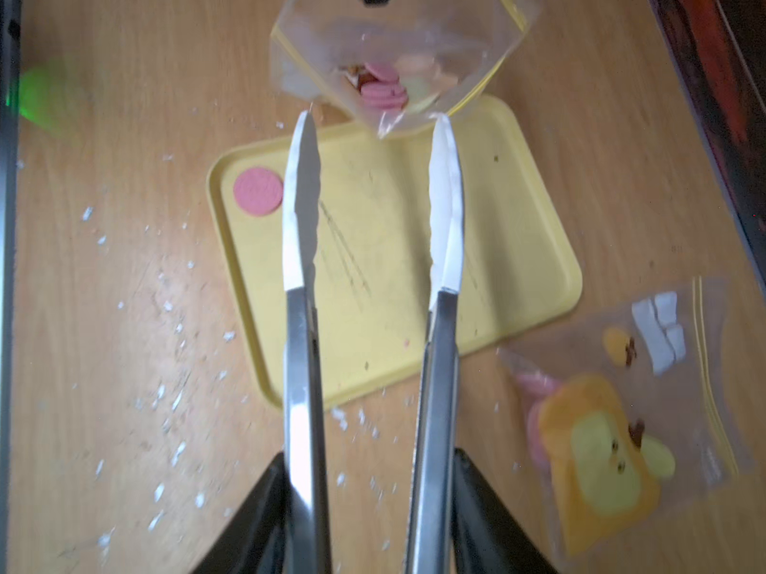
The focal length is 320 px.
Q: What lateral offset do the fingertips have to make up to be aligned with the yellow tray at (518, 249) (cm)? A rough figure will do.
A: 15 centimetres right
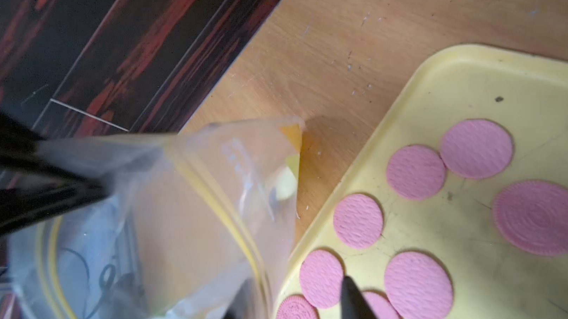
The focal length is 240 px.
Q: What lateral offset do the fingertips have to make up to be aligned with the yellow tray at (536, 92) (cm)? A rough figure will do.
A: 17 centimetres right
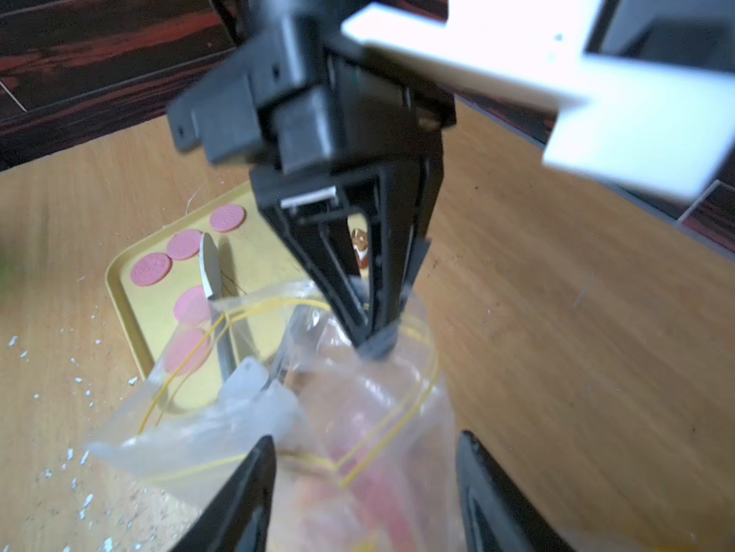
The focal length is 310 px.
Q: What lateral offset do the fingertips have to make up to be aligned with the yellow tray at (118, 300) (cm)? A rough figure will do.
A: 25 centimetres left
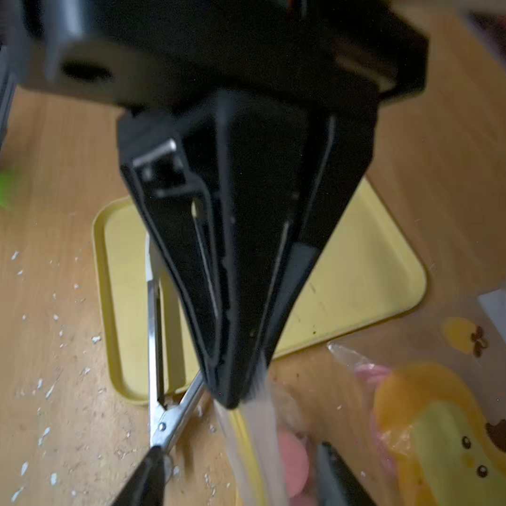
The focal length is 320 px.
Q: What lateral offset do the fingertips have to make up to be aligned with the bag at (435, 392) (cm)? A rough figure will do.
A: 14 centimetres right
